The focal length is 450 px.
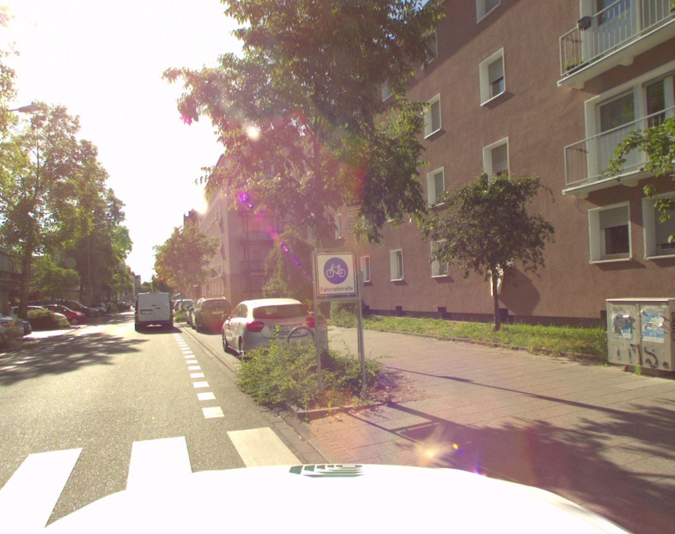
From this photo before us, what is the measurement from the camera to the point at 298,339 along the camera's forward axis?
960 centimetres

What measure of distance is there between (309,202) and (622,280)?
8478 millimetres

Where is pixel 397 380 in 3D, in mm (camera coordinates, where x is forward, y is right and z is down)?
(7311, 978, 1846)

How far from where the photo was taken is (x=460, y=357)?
9.18 meters

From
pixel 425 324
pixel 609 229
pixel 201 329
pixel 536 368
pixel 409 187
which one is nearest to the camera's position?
pixel 536 368

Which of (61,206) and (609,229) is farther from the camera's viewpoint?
(61,206)

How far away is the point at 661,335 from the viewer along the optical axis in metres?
6.64

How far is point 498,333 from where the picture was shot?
38.4ft

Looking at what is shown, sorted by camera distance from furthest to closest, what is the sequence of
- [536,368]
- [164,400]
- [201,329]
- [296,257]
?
[296,257], [201,329], [536,368], [164,400]

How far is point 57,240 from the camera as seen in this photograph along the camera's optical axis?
26286mm

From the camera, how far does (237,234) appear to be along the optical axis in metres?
43.7

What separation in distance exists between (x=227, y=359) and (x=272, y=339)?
2933mm

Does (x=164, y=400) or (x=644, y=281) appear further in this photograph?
(x=644, y=281)

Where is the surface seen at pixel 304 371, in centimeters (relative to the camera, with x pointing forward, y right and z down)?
(671, -51, 157)

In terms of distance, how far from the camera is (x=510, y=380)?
6.87 m

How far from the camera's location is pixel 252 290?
1653 inches

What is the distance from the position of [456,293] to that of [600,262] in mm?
5825

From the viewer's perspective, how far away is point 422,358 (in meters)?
9.29

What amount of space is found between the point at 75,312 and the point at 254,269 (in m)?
15.5

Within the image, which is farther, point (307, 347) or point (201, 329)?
point (201, 329)

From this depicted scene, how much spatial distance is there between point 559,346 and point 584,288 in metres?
3.66

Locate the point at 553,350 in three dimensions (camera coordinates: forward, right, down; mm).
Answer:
(8897, 4223, 1638)

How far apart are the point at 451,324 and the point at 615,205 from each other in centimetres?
562
